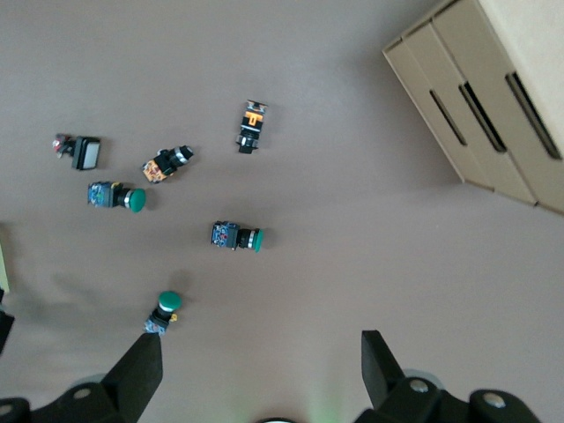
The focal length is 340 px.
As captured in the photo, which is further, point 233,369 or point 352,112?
point 233,369

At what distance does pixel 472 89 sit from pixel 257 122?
272mm

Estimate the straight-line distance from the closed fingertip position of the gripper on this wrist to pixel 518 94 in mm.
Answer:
289

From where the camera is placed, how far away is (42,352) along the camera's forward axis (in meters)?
0.63

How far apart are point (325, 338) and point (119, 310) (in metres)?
0.38

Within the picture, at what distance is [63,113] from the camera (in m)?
0.52

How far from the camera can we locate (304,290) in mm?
596

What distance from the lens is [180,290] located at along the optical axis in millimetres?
597

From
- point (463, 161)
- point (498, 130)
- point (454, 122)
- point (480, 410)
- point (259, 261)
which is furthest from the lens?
point (259, 261)

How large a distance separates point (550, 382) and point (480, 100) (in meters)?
0.61

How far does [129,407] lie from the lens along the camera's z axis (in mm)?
118

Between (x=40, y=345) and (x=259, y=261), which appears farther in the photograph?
(x=40, y=345)

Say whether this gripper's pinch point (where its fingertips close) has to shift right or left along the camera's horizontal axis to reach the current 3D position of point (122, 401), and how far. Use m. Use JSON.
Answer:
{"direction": "left", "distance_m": 0.044}

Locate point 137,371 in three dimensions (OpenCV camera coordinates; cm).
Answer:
(-5.4, 5.8, 12.4)

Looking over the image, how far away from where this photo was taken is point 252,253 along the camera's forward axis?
57.8 centimetres

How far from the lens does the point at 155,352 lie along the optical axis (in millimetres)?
144

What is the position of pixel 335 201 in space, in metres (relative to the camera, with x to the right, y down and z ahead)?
(0.083, -0.019, 0.553)

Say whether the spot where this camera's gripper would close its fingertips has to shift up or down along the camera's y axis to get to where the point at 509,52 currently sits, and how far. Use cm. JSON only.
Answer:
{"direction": "up", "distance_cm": 18.6}

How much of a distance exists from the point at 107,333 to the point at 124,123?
1.248ft

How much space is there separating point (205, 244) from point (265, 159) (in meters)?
0.17

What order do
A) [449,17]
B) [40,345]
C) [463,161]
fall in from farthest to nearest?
1. [40,345]
2. [463,161]
3. [449,17]

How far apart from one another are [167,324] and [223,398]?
0.659 ft

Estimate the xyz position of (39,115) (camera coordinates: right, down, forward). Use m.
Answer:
(-0.377, -0.151, 0.519)

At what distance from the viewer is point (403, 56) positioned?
439mm

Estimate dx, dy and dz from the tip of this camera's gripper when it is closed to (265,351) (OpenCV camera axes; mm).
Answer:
(-23, 196, 466)

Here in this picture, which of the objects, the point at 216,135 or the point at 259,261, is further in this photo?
the point at 259,261

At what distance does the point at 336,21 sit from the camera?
1.586 feet
